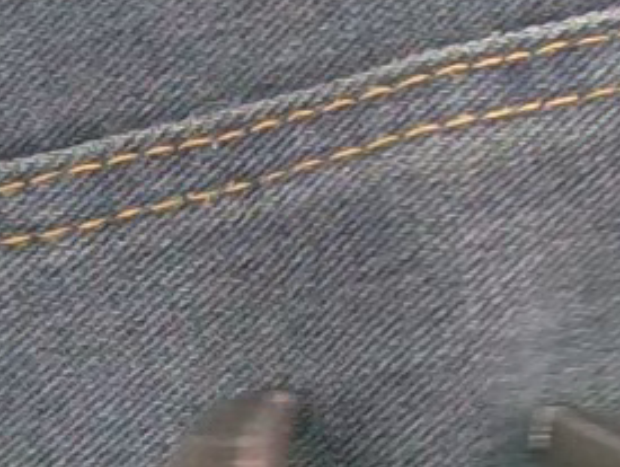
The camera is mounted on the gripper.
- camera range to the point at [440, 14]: 4.2 inches
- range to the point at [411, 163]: 4.0 inches
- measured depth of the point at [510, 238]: 4.0 inches
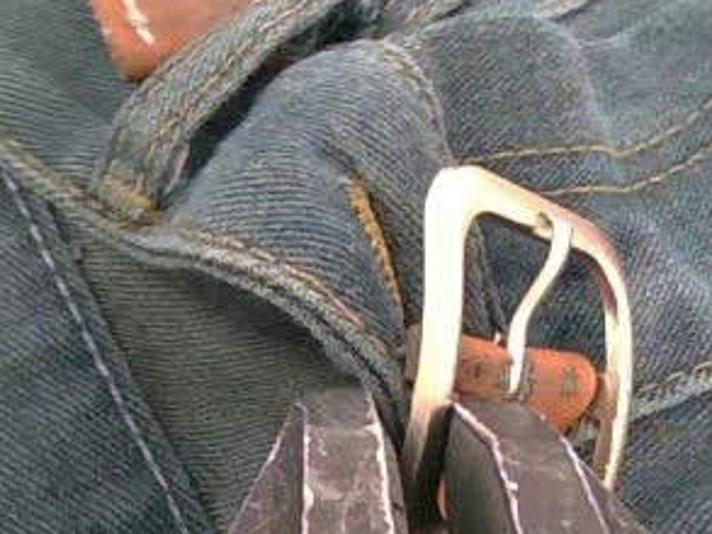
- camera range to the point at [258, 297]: 4.2 inches
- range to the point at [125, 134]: 4.6 inches
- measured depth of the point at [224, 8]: 5.1 inches
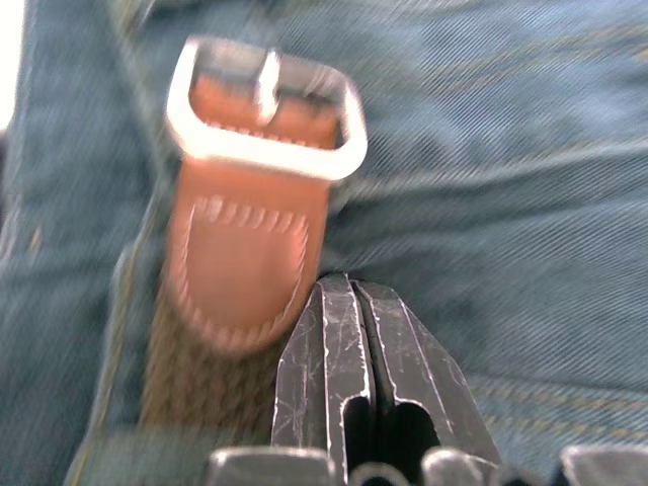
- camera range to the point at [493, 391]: 3.6 inches
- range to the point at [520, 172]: 4.1 inches
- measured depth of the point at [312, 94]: 4.2 inches
